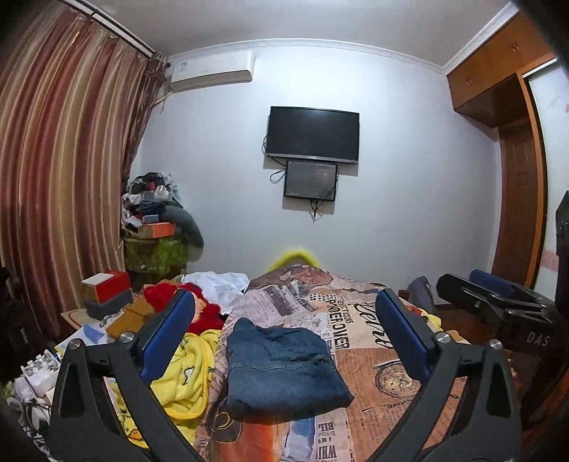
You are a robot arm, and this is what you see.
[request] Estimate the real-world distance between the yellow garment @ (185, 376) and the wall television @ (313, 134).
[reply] ~173 cm
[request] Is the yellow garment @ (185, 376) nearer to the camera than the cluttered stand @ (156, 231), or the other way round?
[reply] the yellow garment
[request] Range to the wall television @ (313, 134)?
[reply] ~164 cm
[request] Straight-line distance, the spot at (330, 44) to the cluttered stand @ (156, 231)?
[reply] ~232 cm
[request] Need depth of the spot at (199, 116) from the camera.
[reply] ~178 cm
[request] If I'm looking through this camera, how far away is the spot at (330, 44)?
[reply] ~156 cm
